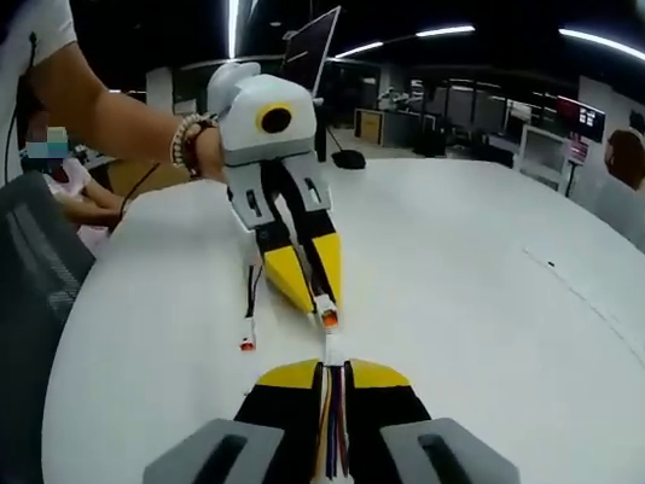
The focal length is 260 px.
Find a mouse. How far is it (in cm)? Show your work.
Pixel: (347, 158)
Edges: (332, 159), (365, 159)
Apparent span = 365 - 332 = 33 px
Actual span ≈ 7.6 cm
Depth = focal length * actual span / apparent span = 260 * 7.6 / 33 = 59.9 cm
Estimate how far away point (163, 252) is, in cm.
26.6
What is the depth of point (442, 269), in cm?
24.9
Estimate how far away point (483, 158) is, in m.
3.425
